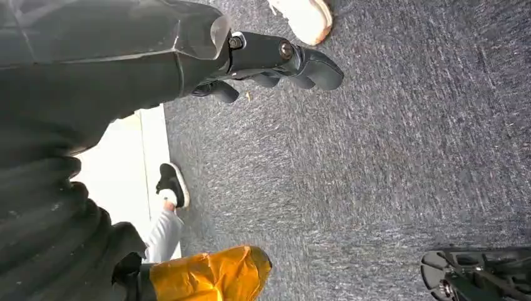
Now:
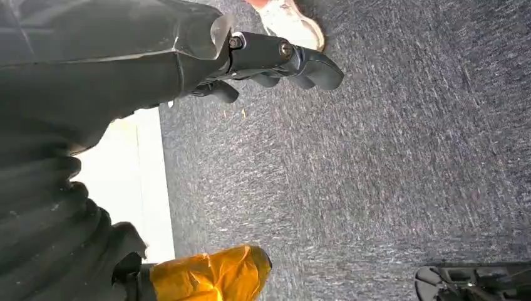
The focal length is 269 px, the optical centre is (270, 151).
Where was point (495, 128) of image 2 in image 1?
[511, 110]
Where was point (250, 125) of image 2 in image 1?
[255, 109]
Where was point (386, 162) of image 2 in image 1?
[394, 146]
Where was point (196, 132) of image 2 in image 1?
[200, 117]
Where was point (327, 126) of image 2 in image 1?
[334, 109]
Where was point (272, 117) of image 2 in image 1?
[277, 100]
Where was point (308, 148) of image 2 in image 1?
[314, 132]
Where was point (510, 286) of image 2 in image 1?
[520, 270]
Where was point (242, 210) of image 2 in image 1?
[246, 194]
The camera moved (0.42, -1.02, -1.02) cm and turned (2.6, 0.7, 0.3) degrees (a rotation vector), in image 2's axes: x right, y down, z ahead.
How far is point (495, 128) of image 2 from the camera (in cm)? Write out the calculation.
Match in image 1: (511, 110)
Lens distortion: small
Without the rotation = (511, 110) rotated by (-2.6, -0.7, -0.3) degrees = (504, 122)
Parallax in x = 504 - 495 = 9 px, too small to triangulate
Depth ≈ 43.9 cm
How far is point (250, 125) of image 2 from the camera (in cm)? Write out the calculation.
Match in image 1: (255, 109)
Lens distortion: small
Without the rotation = (255, 109) rotated by (-2.6, -0.7, -0.3) degrees = (252, 121)
Parallax in y = 121 - 125 = -4 px, too small to triangulate
Depth ≈ 86.5 cm
